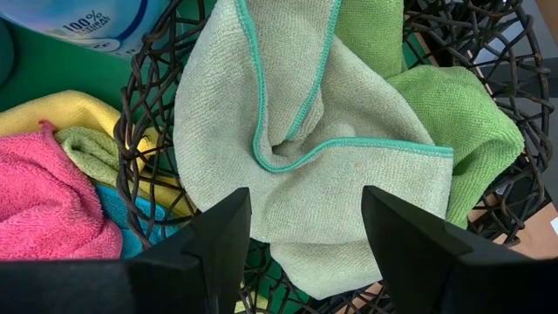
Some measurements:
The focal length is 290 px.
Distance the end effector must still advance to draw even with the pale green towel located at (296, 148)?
112 millimetres in the pointing direction.
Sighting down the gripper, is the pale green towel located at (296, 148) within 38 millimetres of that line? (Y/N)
Y
